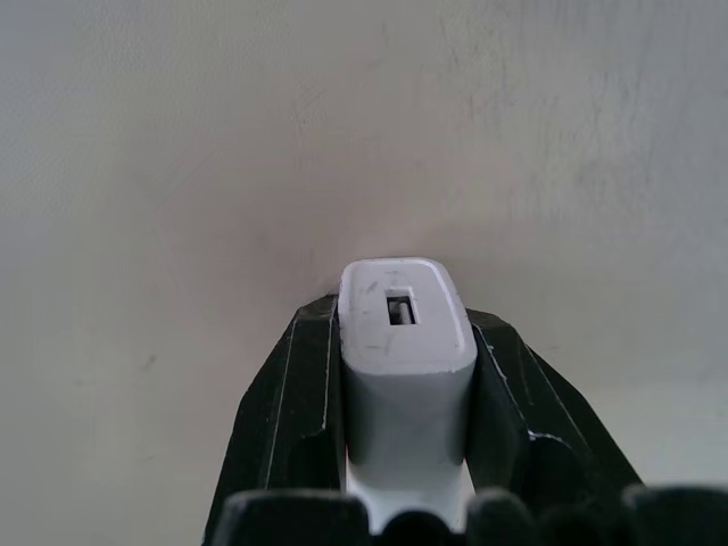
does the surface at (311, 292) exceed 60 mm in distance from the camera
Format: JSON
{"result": true}

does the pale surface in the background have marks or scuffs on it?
yes, there are some faint dark scuffs on it.

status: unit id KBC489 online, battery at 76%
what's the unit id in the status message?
it's KBC489

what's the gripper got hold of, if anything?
it looks to be holding a white plastic object with rounded corners between its jaws.

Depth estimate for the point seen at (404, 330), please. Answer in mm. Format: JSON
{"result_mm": 78}

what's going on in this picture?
a close-up from a gripper camera shows black jaws around a white, rounded block-like object with a small rectangular hole, over a plain pale surface with some scuffs.

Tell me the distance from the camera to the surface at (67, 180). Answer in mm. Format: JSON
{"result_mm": 95}

